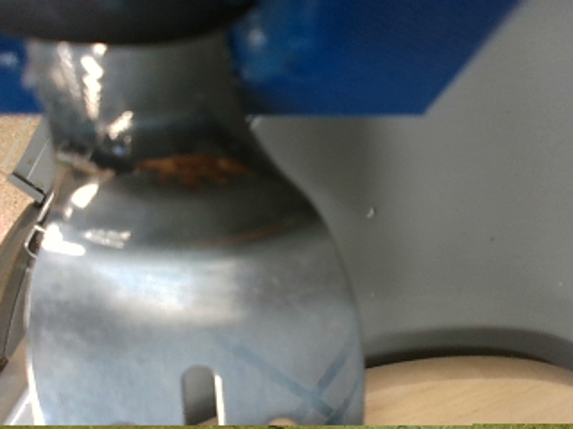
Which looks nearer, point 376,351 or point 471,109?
point 471,109

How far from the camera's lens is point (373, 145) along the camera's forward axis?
0.409 feet

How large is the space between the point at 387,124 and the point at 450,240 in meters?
0.034

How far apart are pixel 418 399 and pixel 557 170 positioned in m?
0.063

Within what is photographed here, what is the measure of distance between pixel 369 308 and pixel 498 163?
48 millimetres

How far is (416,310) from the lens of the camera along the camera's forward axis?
0.142 meters

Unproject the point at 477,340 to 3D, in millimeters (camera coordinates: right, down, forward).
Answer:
(49, 34, 147)

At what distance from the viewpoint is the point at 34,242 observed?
253 millimetres

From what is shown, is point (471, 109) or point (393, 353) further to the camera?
point (393, 353)

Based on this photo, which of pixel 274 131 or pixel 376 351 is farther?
pixel 376 351

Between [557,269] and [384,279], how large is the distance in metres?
0.045

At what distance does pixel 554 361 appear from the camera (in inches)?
5.97

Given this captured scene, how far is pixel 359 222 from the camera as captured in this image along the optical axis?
0.132m

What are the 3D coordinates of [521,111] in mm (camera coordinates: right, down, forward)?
(51, -23, 124)

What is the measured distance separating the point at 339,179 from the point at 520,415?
2.93 inches

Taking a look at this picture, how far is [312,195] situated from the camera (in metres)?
0.129

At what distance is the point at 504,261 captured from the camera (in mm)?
139

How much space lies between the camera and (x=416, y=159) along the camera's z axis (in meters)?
0.127

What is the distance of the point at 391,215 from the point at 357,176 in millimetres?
13

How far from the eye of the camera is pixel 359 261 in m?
0.136

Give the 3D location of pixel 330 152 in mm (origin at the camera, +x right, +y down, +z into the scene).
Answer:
(8, -14, 125)
